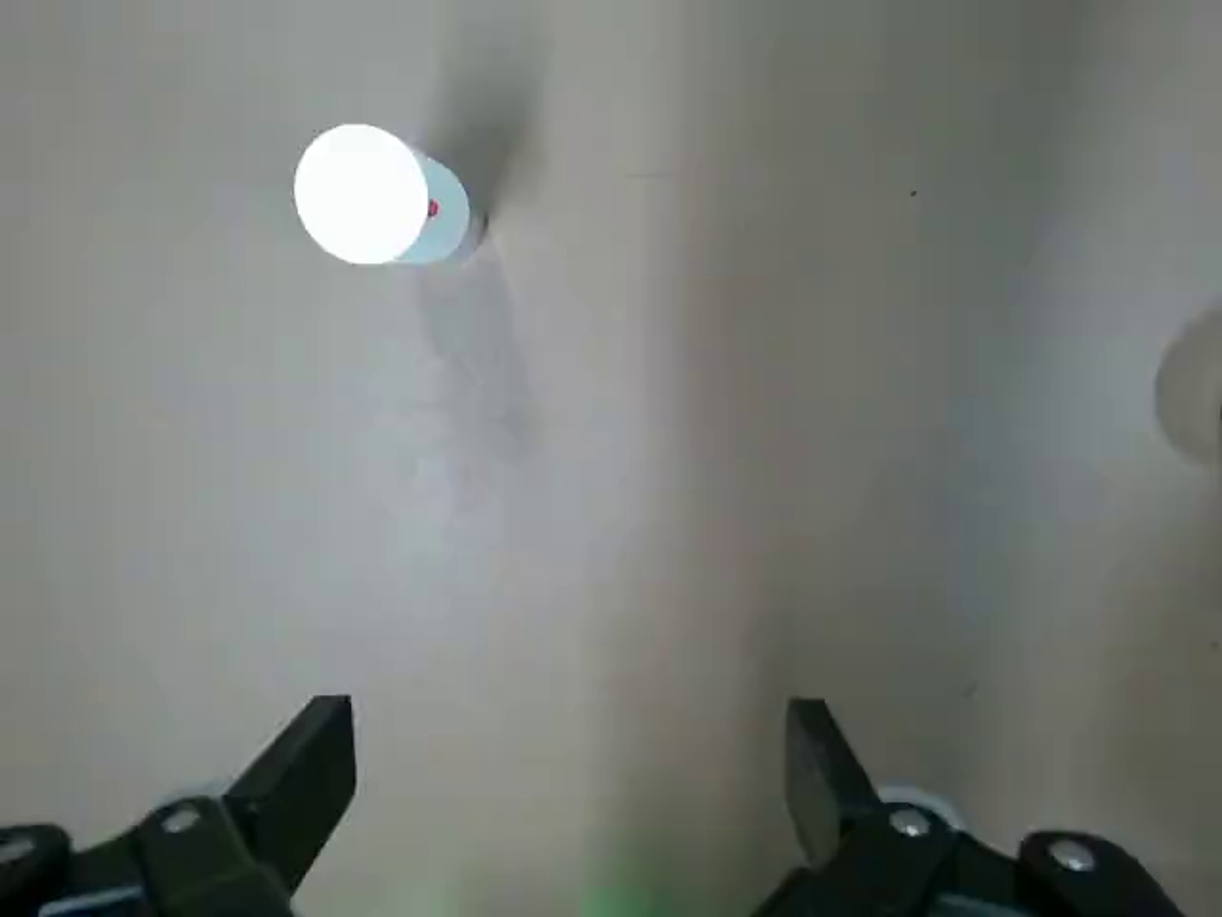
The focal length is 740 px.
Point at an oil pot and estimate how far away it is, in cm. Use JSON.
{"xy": [365, 191], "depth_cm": 32.6}
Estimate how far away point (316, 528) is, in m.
0.554
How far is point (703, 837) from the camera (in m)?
0.638
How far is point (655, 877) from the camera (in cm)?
64.9
